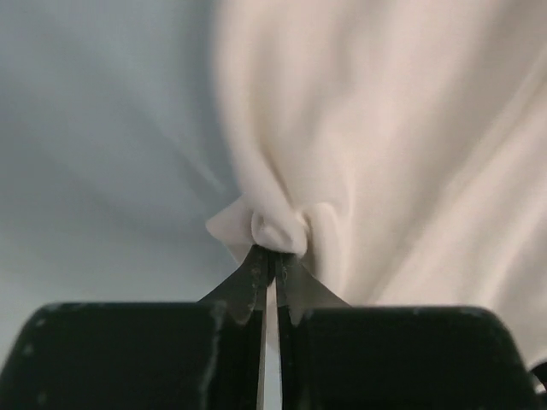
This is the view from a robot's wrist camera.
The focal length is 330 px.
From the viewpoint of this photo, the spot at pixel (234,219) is 136 millimeters away.
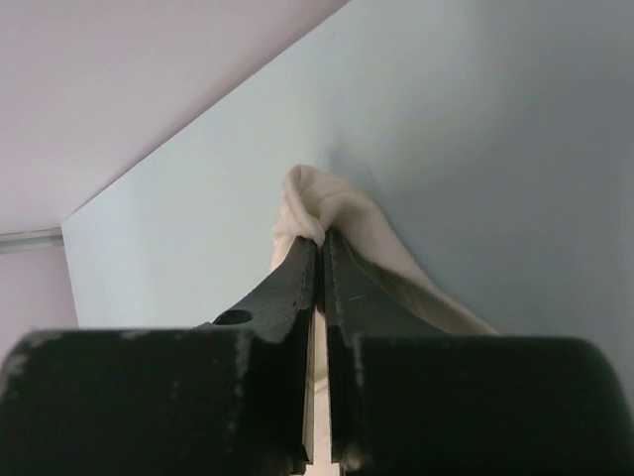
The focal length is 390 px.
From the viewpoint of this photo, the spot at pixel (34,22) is 151 millimeters away.
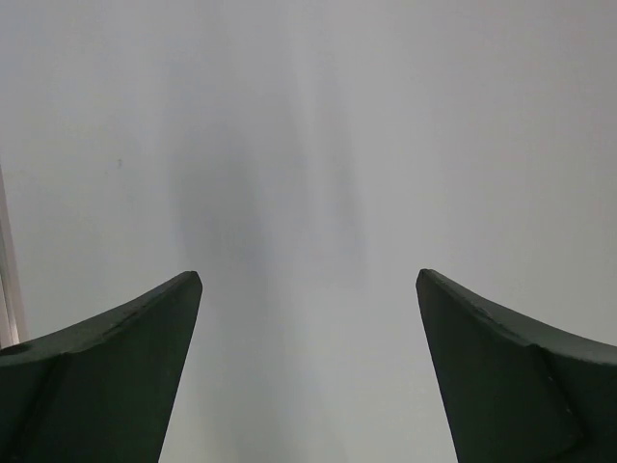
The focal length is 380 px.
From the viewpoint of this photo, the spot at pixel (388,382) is 322 millimeters away.
